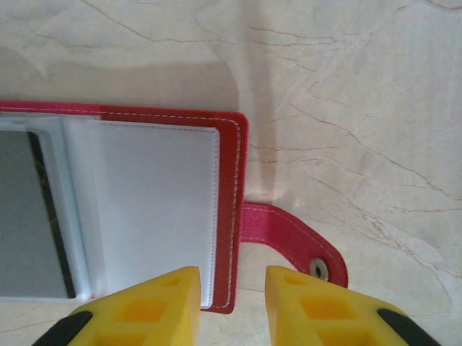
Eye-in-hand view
Moving the white pocket seen at (x=151, y=209) the least distance sideways to touch a side border, which border, right or left, would it touch? -> left
If the photo were flipped horizontally, which side would the white pocket seen at (x=151, y=209) be on, right or left? -> right
From the wrist camera's view, if the gripper slides right, is it moving toward or away from the dark credit card seen at (x=29, y=216)? -> away from
To remove the dark credit card seen at (x=29, y=216) from the shot by discarding one half, left or right, which half goes? -> left
